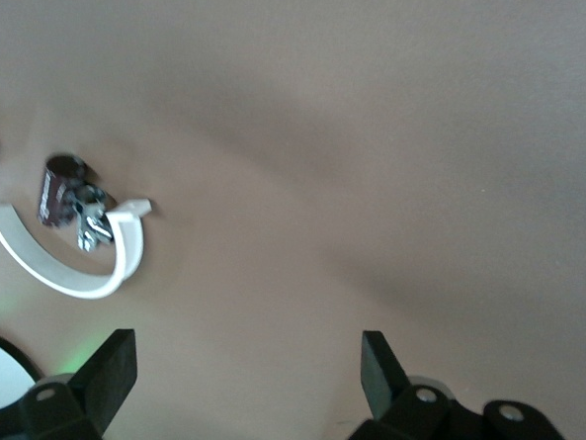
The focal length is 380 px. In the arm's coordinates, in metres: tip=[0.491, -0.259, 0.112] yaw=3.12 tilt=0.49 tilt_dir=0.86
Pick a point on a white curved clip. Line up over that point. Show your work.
White curved clip: pixel (85, 284)
Where the gripper would land: (313, 222)
Offset right in the picture ≈ -0.222 m
Offset up in the picture ≈ -0.100 m
Picture right, in the arm's axes = (cos(yaw), sin(yaw)) = (cos(3.12), sin(3.12)) = (-1.000, 0.022)
Picture up, in the arm's axes = (-sin(yaw), cos(yaw)) = (-0.022, -1.000)
Move = offset right * picture right + offset up * picture up = -0.222 * (-1.000, 0.022) + (-0.100) * (-0.022, -1.000) = (0.224, 0.095) m
New position = tip + move = (0.491, -0.259) + (0.224, 0.095) = (0.715, -0.164) m
Length of the move = sqrt(0.224^2 + 0.095^2) = 0.243 m
Lined up before the move (within 0.02 m)? 0.243 >= 0.02, so no
